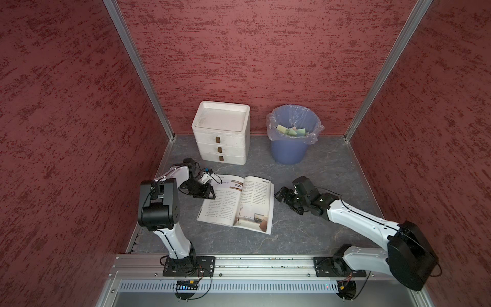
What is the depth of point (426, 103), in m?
0.72
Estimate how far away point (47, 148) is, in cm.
50.8
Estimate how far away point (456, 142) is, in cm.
61.0
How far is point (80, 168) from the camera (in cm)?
60.5
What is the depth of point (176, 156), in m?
1.13
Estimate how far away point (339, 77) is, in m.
0.95
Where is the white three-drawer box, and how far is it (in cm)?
(221, 131), 90.7 cm
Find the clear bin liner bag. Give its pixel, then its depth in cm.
(285, 116), 100.6 cm
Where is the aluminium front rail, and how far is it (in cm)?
(232, 268), 76.7 cm
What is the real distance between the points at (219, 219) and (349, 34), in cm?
100.1
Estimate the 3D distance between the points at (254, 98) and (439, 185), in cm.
87.3
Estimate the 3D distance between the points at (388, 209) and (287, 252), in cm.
55.5
